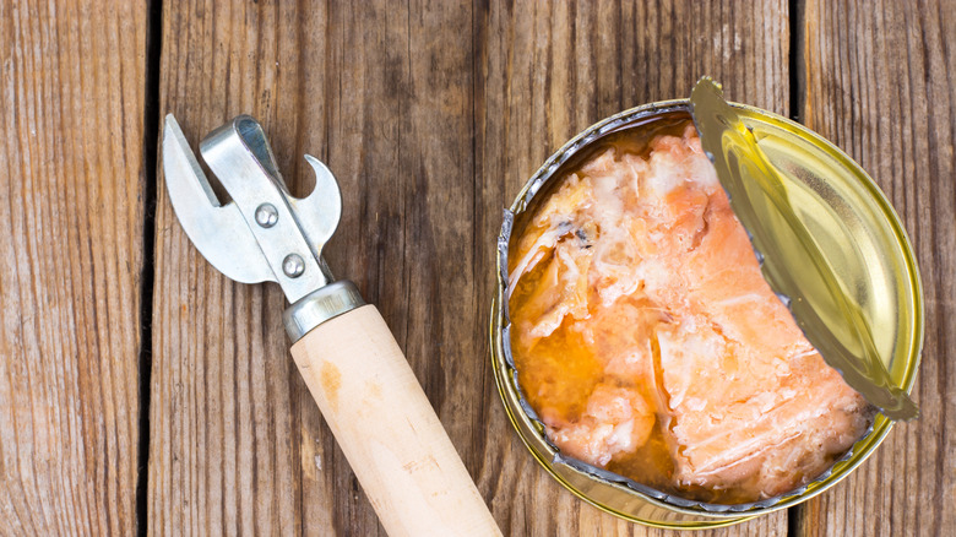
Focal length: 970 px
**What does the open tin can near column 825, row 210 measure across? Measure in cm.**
8.8 cm

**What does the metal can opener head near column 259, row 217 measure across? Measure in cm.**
3.1 cm

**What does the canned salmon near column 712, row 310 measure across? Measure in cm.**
8.5 cm

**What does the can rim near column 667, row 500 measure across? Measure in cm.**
8.5 cm

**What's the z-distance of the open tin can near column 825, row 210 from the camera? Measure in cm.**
20.1 cm

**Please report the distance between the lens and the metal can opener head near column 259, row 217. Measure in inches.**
7.9 in

